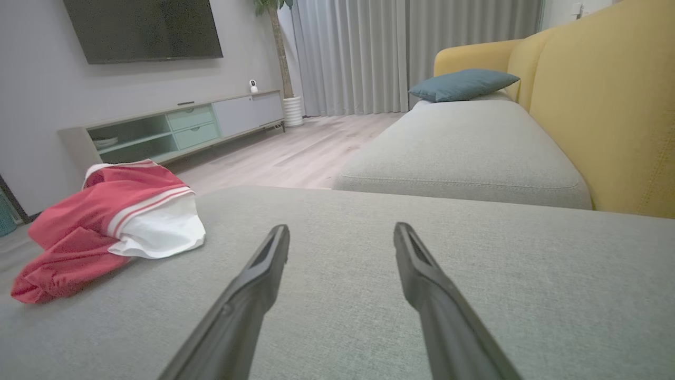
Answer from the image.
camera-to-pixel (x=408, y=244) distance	0.1 m
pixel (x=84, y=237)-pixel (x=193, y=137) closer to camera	pixel (x=84, y=237)
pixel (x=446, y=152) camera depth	0.6 m
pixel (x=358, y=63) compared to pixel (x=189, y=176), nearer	pixel (x=189, y=176)
